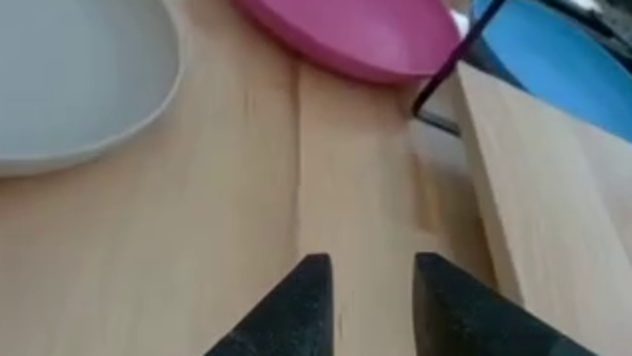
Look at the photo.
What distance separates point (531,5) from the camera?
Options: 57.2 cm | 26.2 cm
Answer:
57.2 cm
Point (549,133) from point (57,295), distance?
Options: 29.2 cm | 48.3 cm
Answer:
29.2 cm
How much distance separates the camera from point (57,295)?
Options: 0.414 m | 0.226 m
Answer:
0.226 m
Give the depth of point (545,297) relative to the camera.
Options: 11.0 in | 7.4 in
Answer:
11.0 in
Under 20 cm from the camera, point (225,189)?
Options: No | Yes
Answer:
No
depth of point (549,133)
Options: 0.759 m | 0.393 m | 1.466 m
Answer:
0.393 m
